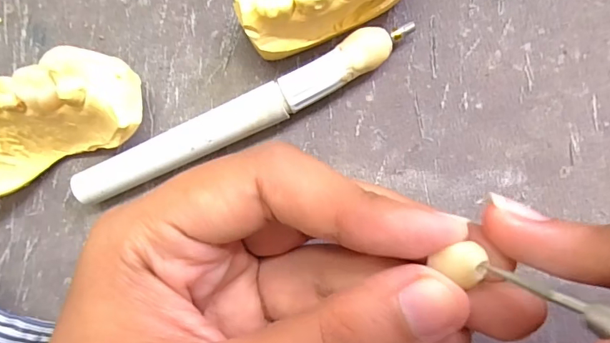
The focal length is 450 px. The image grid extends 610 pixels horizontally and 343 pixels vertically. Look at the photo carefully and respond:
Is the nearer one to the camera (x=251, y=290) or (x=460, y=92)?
(x=251, y=290)

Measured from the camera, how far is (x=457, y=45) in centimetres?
14.1

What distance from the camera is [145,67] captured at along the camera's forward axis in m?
0.149

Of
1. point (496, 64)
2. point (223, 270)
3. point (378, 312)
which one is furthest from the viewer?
point (496, 64)

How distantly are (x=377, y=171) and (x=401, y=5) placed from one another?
0.051m

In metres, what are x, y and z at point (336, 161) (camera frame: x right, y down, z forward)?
(0.010, -0.003, 0.144)

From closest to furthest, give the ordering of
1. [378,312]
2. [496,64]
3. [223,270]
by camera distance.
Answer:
1. [378,312]
2. [223,270]
3. [496,64]

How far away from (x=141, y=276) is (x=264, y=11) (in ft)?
0.245

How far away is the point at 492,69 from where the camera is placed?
14.0 centimetres

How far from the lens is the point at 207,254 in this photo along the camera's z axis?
102 millimetres

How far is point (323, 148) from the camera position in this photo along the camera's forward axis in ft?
0.473

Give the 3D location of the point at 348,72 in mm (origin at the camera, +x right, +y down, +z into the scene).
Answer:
(13, -29, 133)

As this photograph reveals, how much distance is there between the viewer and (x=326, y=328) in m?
0.086

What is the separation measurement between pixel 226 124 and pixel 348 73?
0.039 meters

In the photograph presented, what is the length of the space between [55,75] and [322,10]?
0.077 metres

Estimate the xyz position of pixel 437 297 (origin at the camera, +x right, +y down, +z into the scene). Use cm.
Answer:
(2.5, 2.4, 8.8)

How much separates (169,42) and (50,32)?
0.043 m

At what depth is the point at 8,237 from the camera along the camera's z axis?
153 mm

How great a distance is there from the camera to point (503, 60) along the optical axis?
140 mm

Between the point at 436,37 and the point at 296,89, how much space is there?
0.046m

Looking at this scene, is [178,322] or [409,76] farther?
[409,76]

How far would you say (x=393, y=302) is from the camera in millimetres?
89

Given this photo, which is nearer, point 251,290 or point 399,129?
point 251,290
